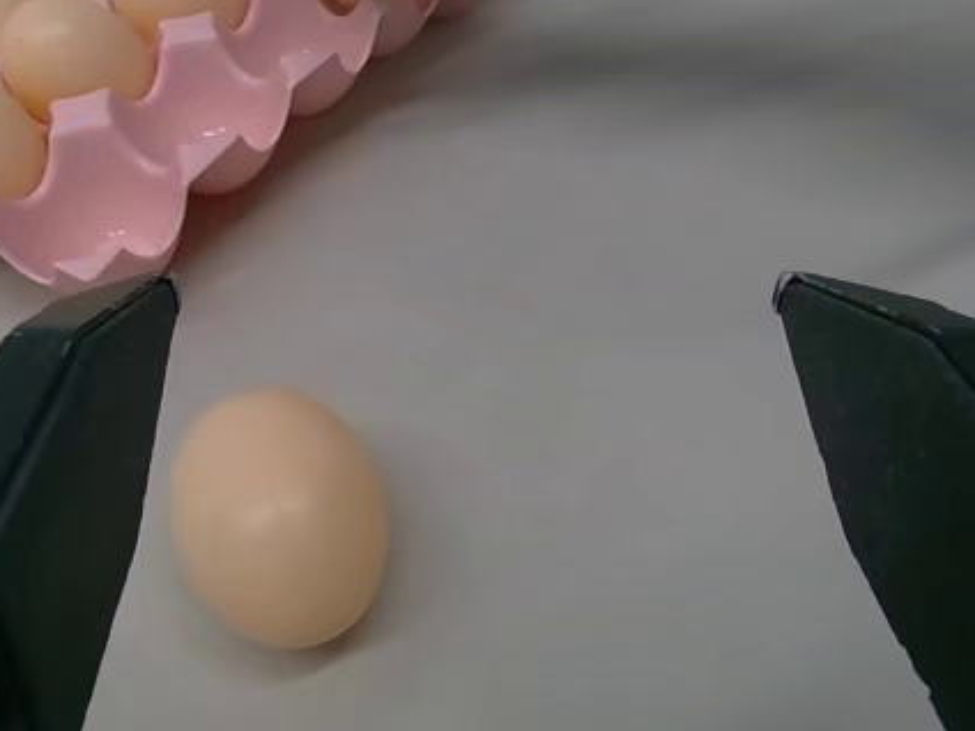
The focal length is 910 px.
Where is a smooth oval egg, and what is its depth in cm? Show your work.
Pixel: (60, 49)
Edge pixels: (1, 68), (135, 35)
Apparent size = √((135 - 1)² + (68 - 35)²) = 138 px
True size ≈ 3.8 cm
Depth = focal length · true size / apparent size = 910 · 3.8 / 138 = 25.1 cm
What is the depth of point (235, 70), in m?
0.272
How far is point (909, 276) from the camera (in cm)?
22.3
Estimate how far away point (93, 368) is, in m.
0.076
